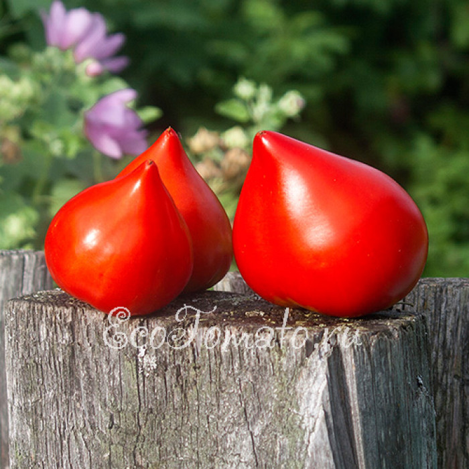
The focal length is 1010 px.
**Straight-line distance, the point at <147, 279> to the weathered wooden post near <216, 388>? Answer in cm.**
My estimate is 5.1 cm.

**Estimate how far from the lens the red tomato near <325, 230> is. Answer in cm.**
Estimated at 40.0 cm.

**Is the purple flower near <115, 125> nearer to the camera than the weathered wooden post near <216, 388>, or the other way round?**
The weathered wooden post, by the look of it.

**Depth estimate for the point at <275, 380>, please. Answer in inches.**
Roughly 15.5 in from the viewpoint.

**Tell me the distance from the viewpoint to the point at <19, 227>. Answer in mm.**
The camera is 605 mm from the point at <19, 227>.

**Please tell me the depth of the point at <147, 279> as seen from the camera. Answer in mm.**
Maybe 405 mm.

